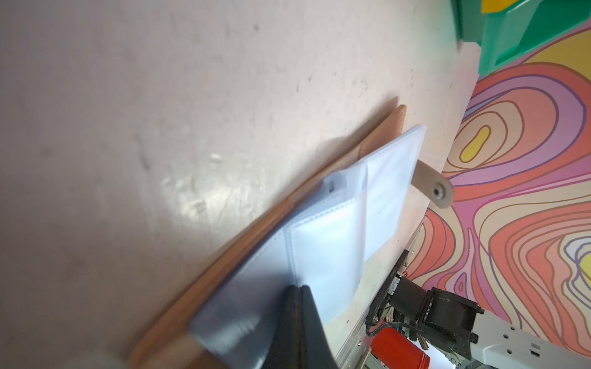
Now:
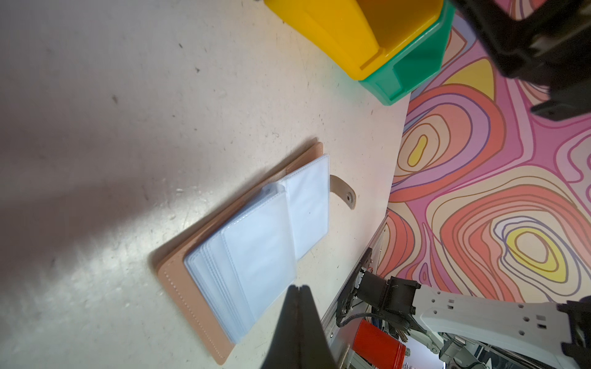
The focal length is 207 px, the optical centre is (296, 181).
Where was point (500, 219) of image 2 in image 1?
[576, 237]
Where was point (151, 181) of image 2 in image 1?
[158, 129]
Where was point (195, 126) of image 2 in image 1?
[256, 21]
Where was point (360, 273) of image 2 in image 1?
[396, 278]
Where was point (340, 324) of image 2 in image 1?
[370, 332]
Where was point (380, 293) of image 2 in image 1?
[419, 304]
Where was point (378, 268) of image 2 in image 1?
[406, 270]
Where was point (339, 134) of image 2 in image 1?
[420, 107]
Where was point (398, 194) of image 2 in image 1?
hidden
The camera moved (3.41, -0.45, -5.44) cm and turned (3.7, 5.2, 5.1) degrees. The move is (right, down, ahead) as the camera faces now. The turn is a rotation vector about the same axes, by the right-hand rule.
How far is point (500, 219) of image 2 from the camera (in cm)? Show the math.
Same point in image 1: (576, 237)
Lens distortion: small
Corrected for the turn = (576, 237) rotated by (-3.7, -5.2, -5.1) degrees = (536, 222)
Disparity in x = 536 - 500 = 36 px
Pixels from centre = 536 - 296 = 240 px
Depth = (focal length * move right - pixels from centre * move ahead) / disparity = (207 * 3.41 - 240 * (-5.44)) / 36 = (705.87 - (-1305.6)) / 36 = 2011.47 / 36 = 55.9 cm
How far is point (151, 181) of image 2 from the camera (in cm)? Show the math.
Same point in image 1: (158, 129)
Lens distortion: small
Corrected for the turn = (158, 129) rotated by (-3.7, -5.2, -5.1) degrees = (127, 154)
Disparity in y = 154 - 181 = -27 px
Pixels from centre = 154 - 181 = -27 px
Depth = (focal length * move down - pixels from centre * move ahead) / disparity = (207 * (-0.45) - (-27) * (-5.44)) / (-27) = (-93.15 - 146.88) / (-27) = -240.03 / (-27) = 8.9 cm
